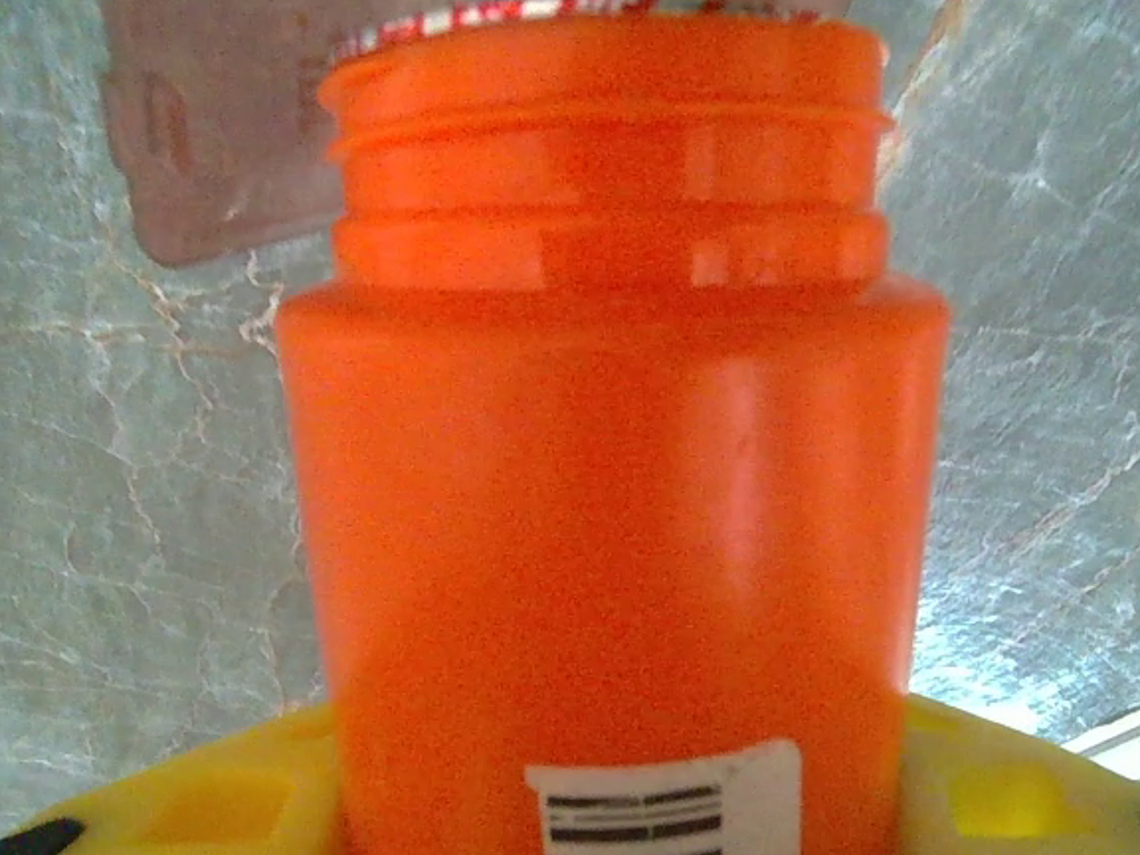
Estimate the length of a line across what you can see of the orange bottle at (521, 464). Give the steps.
True size: about 4.9 cm
Opposite edges: (297, 464), (929, 464)
Apparent size = 929 - 297 = 632 px
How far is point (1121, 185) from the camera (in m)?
0.122
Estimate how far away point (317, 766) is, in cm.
6.9
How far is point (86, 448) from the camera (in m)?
0.155
